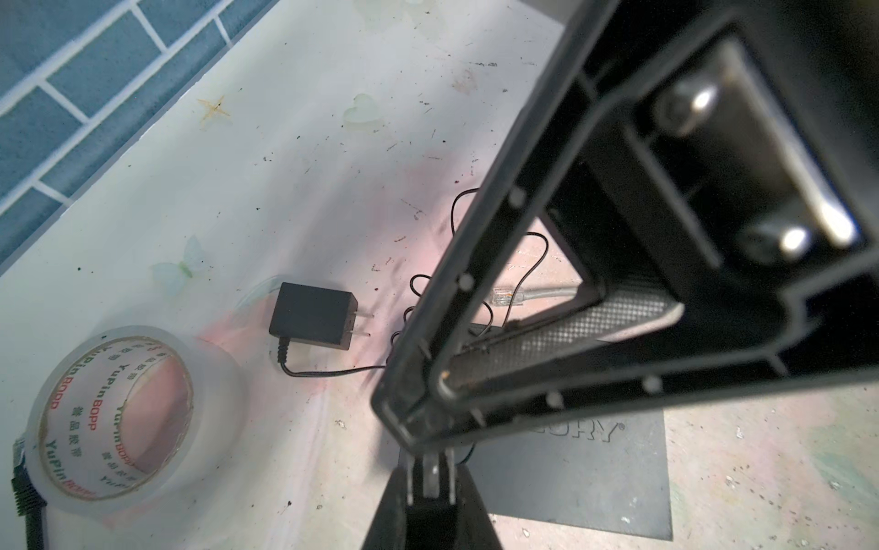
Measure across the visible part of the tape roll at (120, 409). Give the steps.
True size ~ 9.5 cm
Edges: (101, 333), (161, 493)
Size in the image = sqrt((161 - 101)**2 + (493 - 333)**2) = 171 px
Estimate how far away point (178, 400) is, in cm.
21.3
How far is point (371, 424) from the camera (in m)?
0.211
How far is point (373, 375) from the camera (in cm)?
22.0
